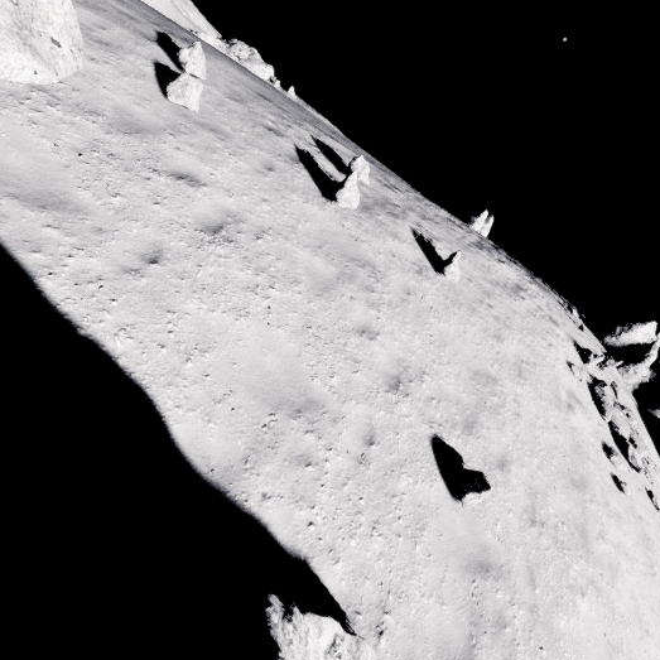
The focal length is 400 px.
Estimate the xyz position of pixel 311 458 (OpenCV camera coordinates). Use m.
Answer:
(-0.27, 1.74, 5.33)

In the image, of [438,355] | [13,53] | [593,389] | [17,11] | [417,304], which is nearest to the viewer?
[13,53]

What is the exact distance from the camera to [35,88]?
585 centimetres

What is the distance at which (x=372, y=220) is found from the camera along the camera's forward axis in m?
10.8

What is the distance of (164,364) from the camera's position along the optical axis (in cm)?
466

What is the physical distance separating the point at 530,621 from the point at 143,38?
13535 millimetres

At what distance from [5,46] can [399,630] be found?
30.3 ft

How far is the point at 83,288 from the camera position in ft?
14.8

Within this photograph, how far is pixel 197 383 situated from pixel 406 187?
45.2ft

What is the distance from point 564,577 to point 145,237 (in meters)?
9.66

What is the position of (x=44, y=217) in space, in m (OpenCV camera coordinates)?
(-3.45, -1.35, 4.72)

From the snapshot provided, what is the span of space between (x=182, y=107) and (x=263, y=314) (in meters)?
4.95

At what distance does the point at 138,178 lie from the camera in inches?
240

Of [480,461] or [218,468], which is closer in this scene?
[218,468]

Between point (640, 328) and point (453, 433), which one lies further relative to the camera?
point (640, 328)

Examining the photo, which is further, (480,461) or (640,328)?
(640,328)

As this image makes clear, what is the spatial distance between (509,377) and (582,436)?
13.2ft

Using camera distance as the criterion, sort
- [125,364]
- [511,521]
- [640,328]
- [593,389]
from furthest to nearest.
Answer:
[640,328] → [593,389] → [511,521] → [125,364]

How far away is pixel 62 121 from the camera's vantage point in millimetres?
5787

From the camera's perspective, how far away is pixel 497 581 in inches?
258

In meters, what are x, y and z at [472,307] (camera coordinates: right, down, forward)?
(3.99, -0.61, 11.81)

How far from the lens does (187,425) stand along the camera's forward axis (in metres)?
4.45

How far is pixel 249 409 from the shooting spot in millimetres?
5103
